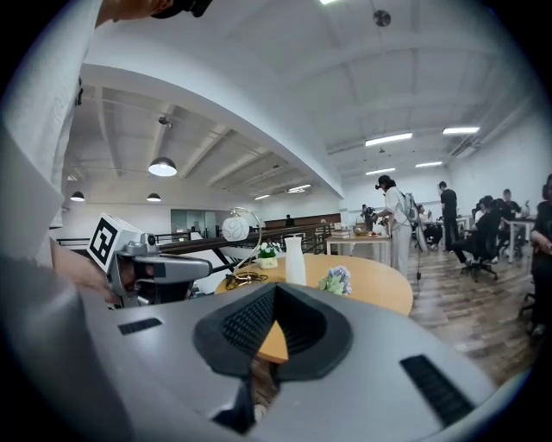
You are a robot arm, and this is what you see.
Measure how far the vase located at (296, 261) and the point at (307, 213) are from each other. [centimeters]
585

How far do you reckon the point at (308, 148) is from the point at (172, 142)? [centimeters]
368

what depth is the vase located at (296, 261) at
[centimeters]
52

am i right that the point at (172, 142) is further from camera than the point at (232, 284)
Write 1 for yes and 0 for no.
1

